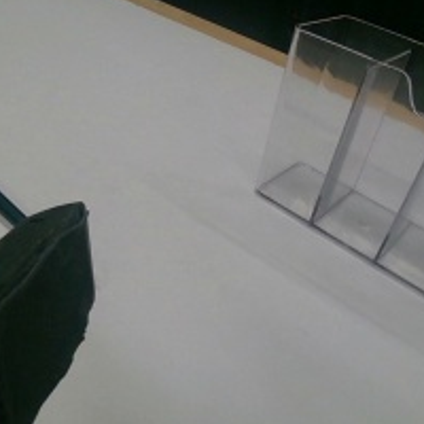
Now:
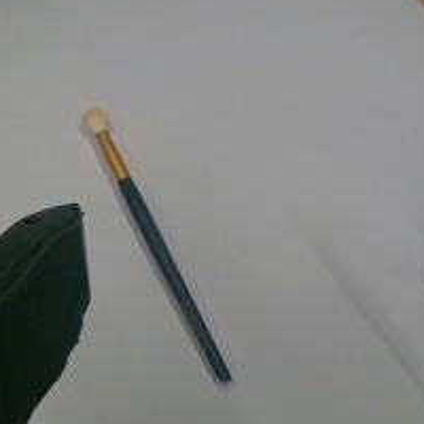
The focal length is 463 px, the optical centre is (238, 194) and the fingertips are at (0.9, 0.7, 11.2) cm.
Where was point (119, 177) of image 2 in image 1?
out of view
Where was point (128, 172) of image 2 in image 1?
out of view
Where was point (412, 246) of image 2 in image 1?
[235, 176]
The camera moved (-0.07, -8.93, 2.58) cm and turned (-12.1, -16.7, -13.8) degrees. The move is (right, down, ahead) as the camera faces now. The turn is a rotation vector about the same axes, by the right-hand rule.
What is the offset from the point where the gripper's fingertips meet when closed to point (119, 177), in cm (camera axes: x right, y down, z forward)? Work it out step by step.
Match in image 1: out of view, so can't triangulate
Depth ≈ 23.5 cm
Right of the camera = (x − centre x) × depth / focal length = (119 − 238) × 23.5 / 463 = -6.0 cm
Down from the camera = (y − centre y) × depth / focal length = (177 − 194) × 23.5 / 463 = -0.9 cm
Offset = (right, down, depth) − fingertips = (-6.0, -0.9, 23.5) − (0.9, 0.7, 11.2) = (-6.9, -1.6, 12.3) cm
Between the fingers? no
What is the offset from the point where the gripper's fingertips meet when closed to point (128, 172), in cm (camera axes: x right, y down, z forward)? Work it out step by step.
Match in image 1: out of view, so can't triangulate
Depth ≈ 23.9 cm
Right of the camera = (x − centre x) × depth / focal length = (128 − 238) × 23.9 / 463 = -5.7 cm
Down from the camera = (y − centre y) × depth / focal length = (172 − 194) × 23.9 / 463 = -1.1 cm
Offset = (right, down, depth) − fingertips = (-5.7, -1.1, 23.9) − (0.9, 0.7, 11.2) = (-6.6, -1.8, 12.7) cm
Between the fingers? no
